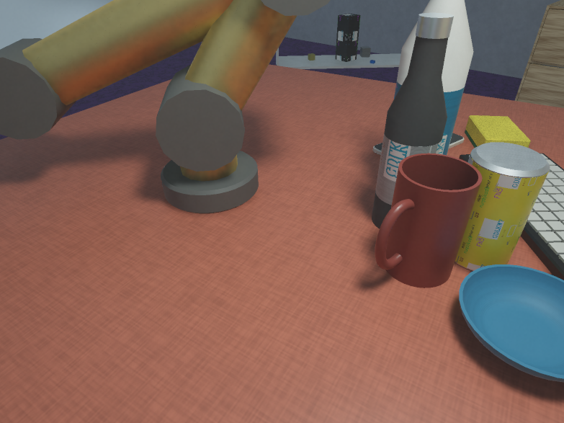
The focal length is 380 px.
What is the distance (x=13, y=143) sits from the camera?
2.237ft

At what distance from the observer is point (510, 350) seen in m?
0.320

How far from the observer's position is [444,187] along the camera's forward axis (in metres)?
0.386

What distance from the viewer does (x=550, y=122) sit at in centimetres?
72.6

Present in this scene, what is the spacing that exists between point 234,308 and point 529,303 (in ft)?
0.914

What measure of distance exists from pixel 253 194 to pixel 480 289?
29.4cm

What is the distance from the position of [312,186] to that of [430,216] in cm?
23.2

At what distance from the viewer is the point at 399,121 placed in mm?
382

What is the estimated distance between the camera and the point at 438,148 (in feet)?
1.309

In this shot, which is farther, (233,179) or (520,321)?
(233,179)

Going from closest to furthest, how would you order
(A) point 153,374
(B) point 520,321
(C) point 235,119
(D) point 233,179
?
(A) point 153,374
(B) point 520,321
(C) point 235,119
(D) point 233,179

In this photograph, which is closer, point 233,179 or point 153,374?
point 153,374

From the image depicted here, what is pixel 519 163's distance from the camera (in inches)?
13.42

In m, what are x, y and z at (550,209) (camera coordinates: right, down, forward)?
(0.326, -0.003, 0.463)

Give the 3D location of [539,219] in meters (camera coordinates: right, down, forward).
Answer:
(0.302, 0.009, 0.447)

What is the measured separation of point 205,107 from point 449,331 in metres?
0.334

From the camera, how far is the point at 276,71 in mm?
1037

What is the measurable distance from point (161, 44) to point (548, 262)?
1.579 ft

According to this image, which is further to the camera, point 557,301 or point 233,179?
point 233,179

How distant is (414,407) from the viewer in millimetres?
286

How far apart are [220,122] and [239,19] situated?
0.109 meters

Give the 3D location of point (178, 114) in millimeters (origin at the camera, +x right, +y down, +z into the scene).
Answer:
(-116, -108, 423)

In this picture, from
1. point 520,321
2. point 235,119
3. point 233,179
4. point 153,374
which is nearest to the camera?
point 153,374
